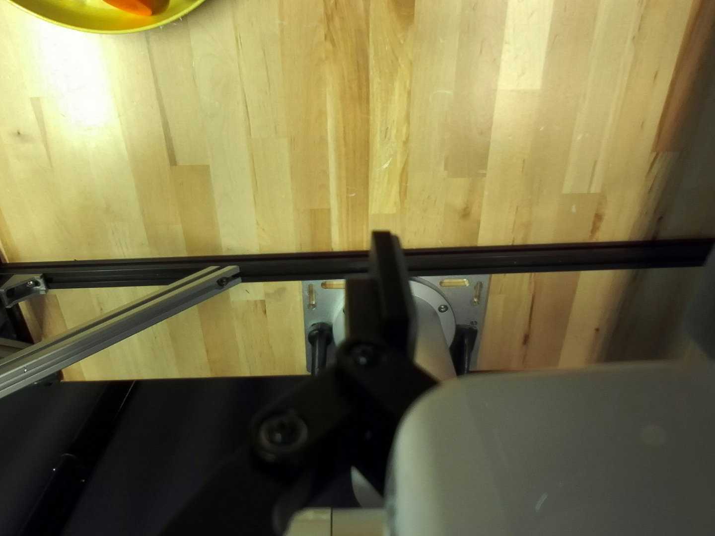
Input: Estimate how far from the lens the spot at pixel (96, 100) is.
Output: 42.9 cm.
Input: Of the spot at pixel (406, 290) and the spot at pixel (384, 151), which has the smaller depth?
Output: The spot at pixel (406, 290).
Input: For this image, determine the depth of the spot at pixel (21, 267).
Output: That's 49.8 cm.
